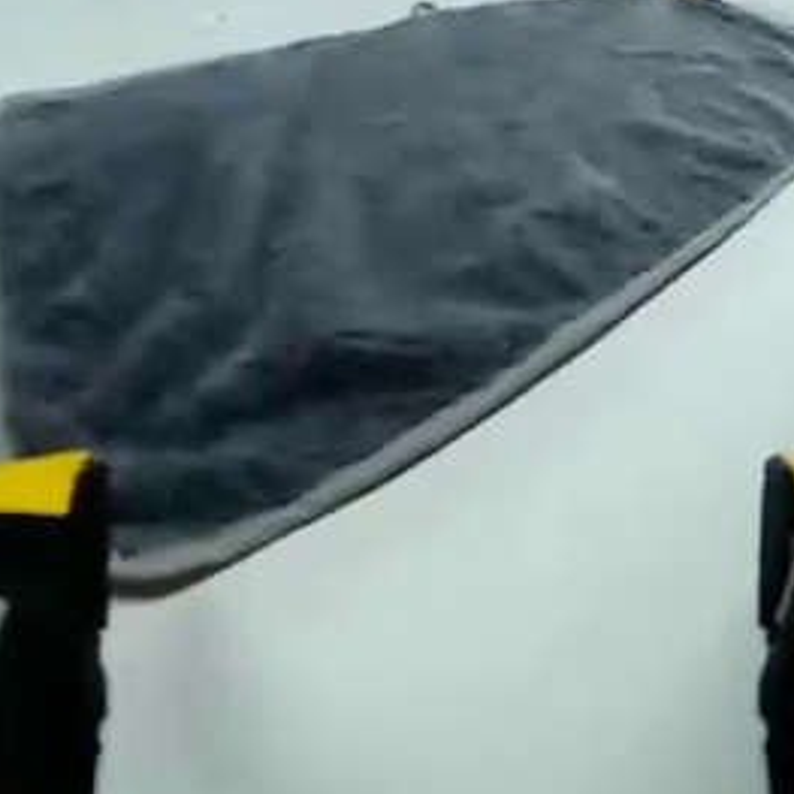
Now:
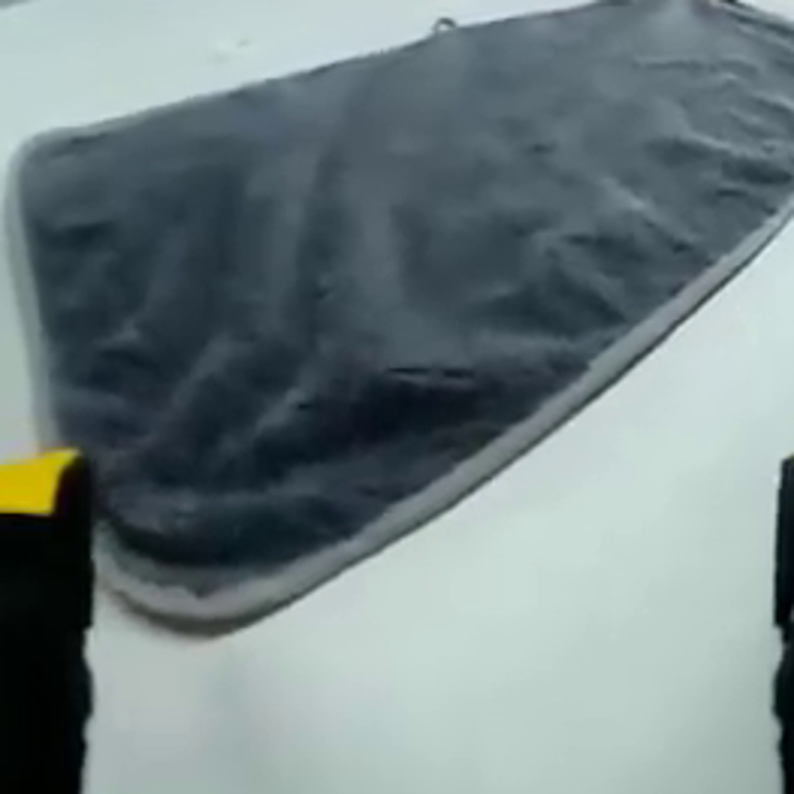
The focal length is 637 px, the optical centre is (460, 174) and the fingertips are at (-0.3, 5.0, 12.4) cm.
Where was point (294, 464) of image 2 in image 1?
[236, 423]
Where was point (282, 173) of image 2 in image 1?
[246, 142]
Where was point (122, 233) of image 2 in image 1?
[81, 193]
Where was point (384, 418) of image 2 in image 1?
[332, 381]
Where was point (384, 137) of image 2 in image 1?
[353, 111]
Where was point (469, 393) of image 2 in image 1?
[421, 361]
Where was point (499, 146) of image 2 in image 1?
[469, 123]
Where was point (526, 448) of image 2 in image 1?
[480, 418]
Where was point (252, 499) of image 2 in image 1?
[190, 458]
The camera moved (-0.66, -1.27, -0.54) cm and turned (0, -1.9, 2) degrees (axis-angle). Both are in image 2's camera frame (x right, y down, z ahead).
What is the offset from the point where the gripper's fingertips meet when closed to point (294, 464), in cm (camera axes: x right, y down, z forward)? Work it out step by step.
Match in image 1: (236, 423)
Lens distortion: too large to triangulate
Estimated depth ≈ 17.1 cm
Right of the camera ≈ -5.0 cm
Down from the camera ≈ 8.6 cm
From the fingertips = (right, down, depth) − fingertips = (-5.0, 8.6, 17.1) − (-0.3, 5.0, 12.4) = (-4.7, 3.6, 4.7) cm
Between the fingers? no
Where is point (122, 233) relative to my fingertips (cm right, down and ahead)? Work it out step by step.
Match in image 1: (81, 193)
Lens distortion: too large to triangulate
Estimated depth ≈ 27.0 cm
Right of the camera ≈ -16.0 cm
Down from the camera ≈ 2.8 cm
From the fingertips = (right, down, depth) − fingertips = (-16.0, 2.8, 27.0) − (-0.3, 5.0, 12.4) = (-15.7, -2.2, 14.6) cm
Between the fingers? no
